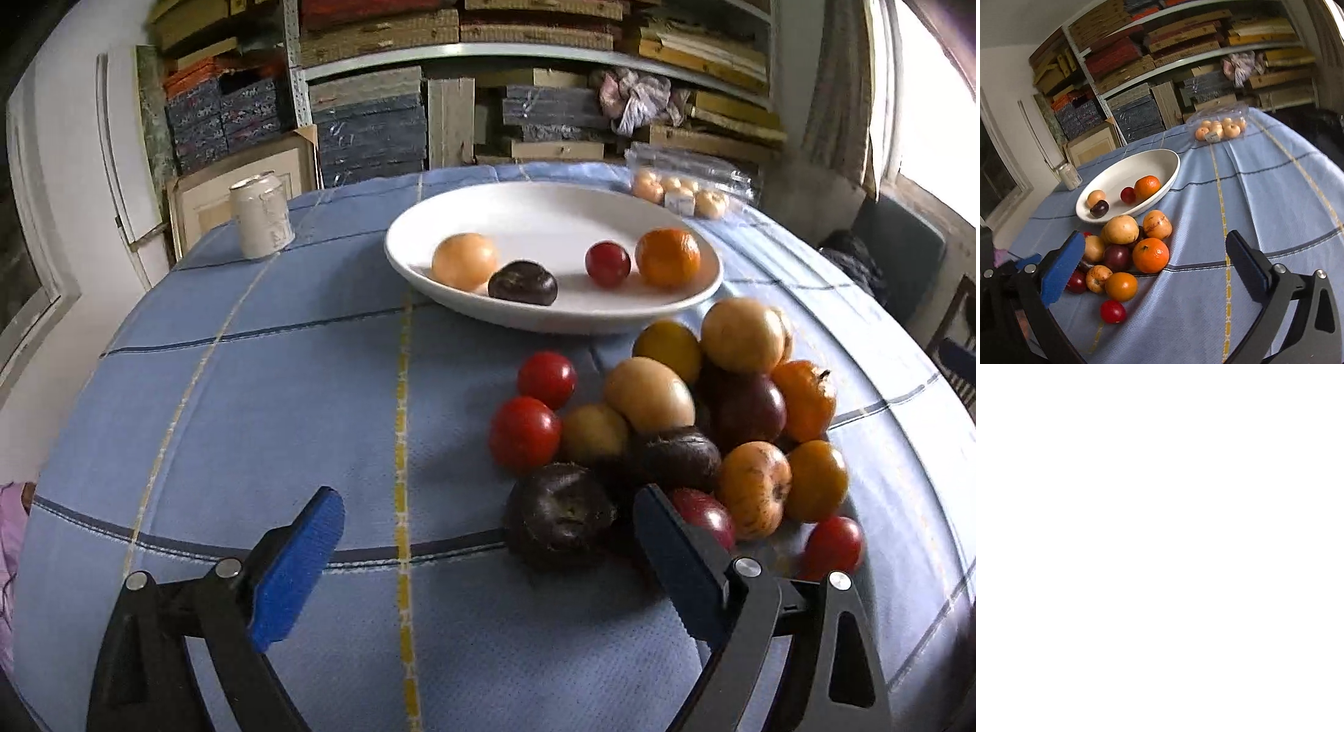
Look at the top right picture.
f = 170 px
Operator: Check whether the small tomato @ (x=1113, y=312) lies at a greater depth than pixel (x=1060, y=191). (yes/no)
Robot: no
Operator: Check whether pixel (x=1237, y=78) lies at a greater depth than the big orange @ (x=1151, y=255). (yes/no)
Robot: yes
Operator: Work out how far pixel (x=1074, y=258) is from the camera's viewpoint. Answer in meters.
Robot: The depth is 0.087 meters.
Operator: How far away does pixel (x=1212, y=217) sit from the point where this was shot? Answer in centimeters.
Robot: The depth is 23.8 centimeters.
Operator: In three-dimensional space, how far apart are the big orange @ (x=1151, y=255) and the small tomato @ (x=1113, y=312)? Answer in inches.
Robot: About 3.2 inches, straight-line.
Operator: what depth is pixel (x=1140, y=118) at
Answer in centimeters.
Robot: Depth: 140.1 centimeters.
